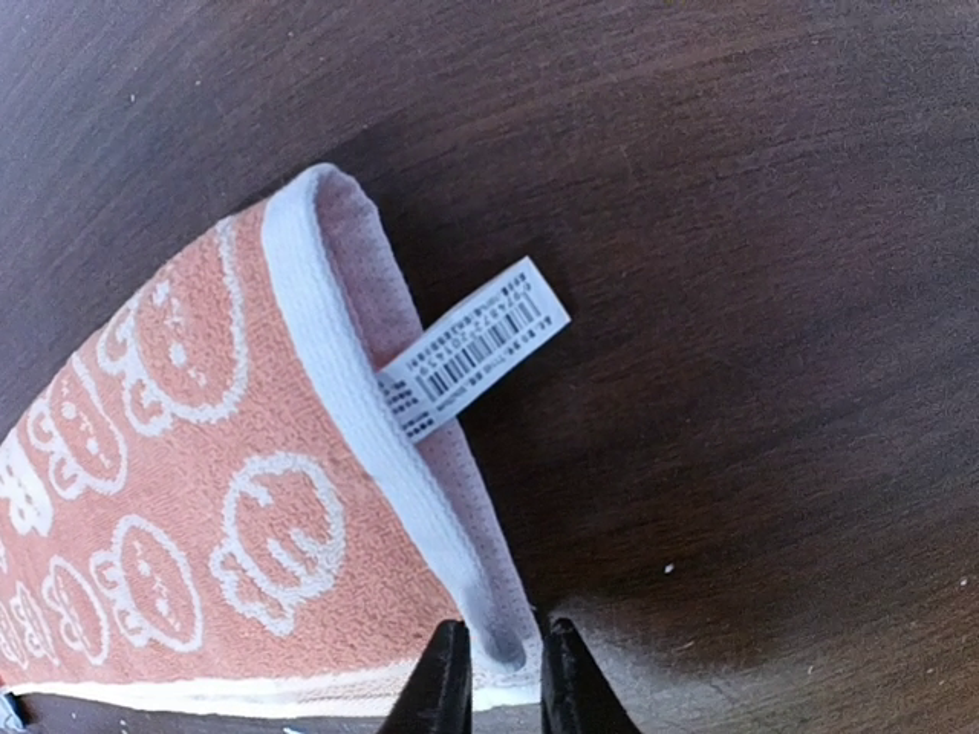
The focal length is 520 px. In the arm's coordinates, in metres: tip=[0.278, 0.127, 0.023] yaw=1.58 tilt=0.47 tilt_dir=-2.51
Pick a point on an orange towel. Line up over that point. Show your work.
Orange towel: at (233, 539)
Where the gripper would land: (505, 641)
Error right in the picture ≈ -0.070 m
Error up in the picture ≈ 0.013 m
Picture right, in the arm's axes = (cos(yaw), sin(yaw)) = (cos(1.58), sin(1.58)) = (-0.009, 1.000)
Picture up, in the arm's axes = (-sin(yaw), cos(yaw)) = (-1.000, -0.009)
Move = error right * picture right + error up * picture up = -0.070 * (-0.009, 1.000) + 0.013 * (-1.000, -0.009) = (-0.012, -0.070) m
Goal = tip + move = (0.278, 0.127) + (-0.012, -0.070) = (0.266, 0.057) m
Distance to move = sqrt((-0.012)^2 + (-0.070)^2) = 0.071 m
Already lined up (within 0.02 m)? 0.071 >= 0.02, so no
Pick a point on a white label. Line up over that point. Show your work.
White label: at (500, 324)
Where the gripper would land: (505, 641)
Error right in the picture ≈ -0.001 m
Error up in the picture ≈ 0.062 m
Picture right, in the arm's axes = (cos(yaw), sin(yaw)) = (cos(1.58), sin(1.58)) = (-0.009, 1.000)
Picture up, in the arm's axes = (-sin(yaw), cos(yaw)) = (-1.000, -0.009)
Move = error right * picture right + error up * picture up = -0.001 * (-0.009, 1.000) + 0.062 * (-1.000, -0.009) = (-0.062, -0.002) m
Goal = tip + move = (0.278, 0.127) + (-0.062, -0.002) = (0.216, 0.125) m
Distance to move = sqrt((-0.062)^2 + (-0.002)^2) = 0.062 m
Already lined up (within 0.02 m)? 0.062 >= 0.02, so no
